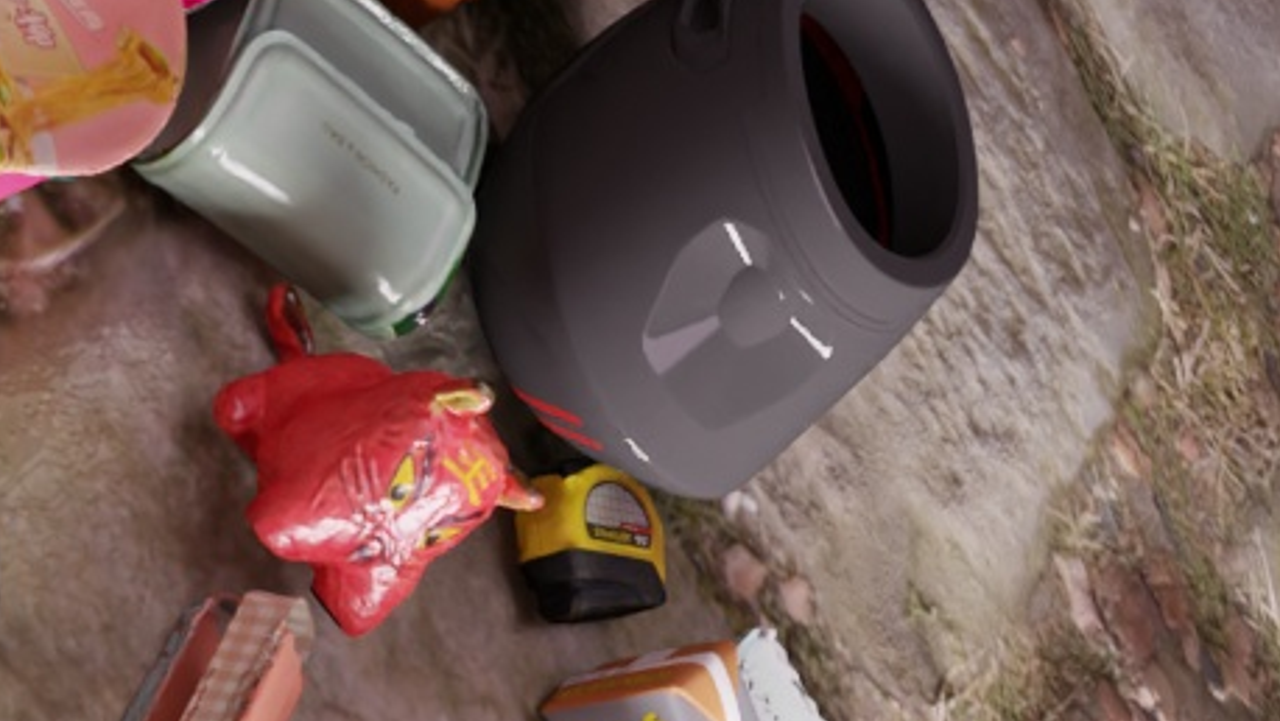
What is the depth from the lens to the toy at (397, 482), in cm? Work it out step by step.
Opposite edges: (267, 293), (453, 549)
Actual size across the line of sight: about 11.1 cm
Apparent size = sqrt((453 - 267)^2 + (549 - 293)^2) = 316 px
Focal length: about 2560 px
Distance from the camera = focal length * actual size / apparent size = 2560 * 11.1 / 316 = 89.9 cm
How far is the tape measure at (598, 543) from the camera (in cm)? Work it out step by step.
Opposite edges: (591, 463), (591, 622)
Actual size across the line of sight: about 6.2 cm
Apparent size = 622 - 463 = 159 px
Distance from the camera = focal length * actual size / apparent size = 2560 * 6.2 / 159 = 99.8 cm
